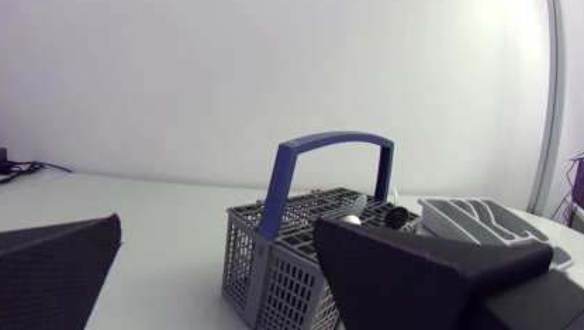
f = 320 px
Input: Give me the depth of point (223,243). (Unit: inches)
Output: about 20.1 in
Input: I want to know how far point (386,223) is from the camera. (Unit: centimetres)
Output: about 35.8 cm
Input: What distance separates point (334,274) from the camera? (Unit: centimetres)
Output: about 9.6 cm
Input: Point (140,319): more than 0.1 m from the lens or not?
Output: yes
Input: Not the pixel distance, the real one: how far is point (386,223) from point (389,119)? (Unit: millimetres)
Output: about 593 mm
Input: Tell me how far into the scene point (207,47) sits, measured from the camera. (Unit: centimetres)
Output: about 71.0 cm
